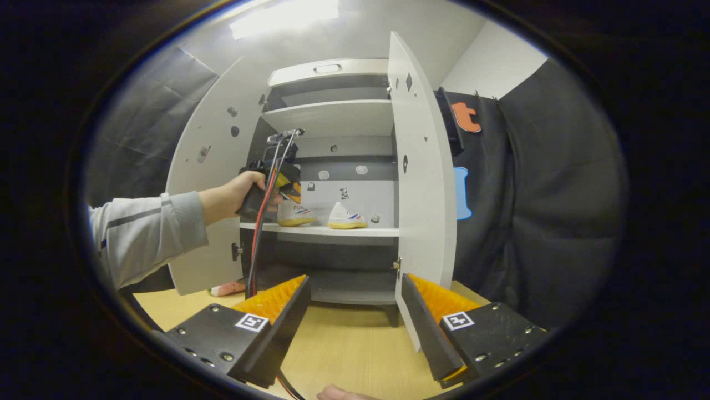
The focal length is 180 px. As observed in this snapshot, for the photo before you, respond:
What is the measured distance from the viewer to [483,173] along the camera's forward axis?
2.606 ft

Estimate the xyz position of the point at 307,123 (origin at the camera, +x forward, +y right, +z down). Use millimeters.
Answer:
(613, -191, -360)

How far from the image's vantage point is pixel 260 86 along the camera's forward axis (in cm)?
43.8

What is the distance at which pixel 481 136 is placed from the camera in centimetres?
80.1

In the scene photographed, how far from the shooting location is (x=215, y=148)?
12.78 inches

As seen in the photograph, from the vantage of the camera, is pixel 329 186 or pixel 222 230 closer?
pixel 222 230

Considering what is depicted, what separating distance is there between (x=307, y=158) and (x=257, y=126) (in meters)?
0.286

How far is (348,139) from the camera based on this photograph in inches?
29.11

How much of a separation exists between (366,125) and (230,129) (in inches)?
19.66

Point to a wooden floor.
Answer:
(344,345)

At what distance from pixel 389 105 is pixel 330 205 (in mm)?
483

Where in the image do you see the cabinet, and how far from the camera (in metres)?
(333, 117), 0.583 metres

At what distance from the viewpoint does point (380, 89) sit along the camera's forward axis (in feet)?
1.920

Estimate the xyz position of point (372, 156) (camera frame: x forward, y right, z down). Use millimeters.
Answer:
(723, 70, -228)

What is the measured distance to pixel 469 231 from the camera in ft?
2.620

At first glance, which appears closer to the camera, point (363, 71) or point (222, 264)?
point (222, 264)

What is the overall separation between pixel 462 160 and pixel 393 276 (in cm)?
76.6

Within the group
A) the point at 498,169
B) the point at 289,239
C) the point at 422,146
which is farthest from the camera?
the point at 498,169

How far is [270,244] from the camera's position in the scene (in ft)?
2.055
